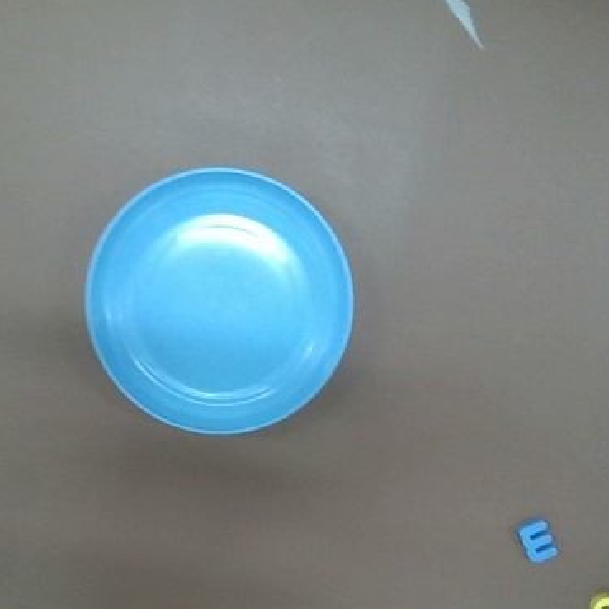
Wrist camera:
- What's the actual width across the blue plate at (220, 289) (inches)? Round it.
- Roughly 8 in.
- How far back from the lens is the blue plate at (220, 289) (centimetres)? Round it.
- Roughly 49 cm.
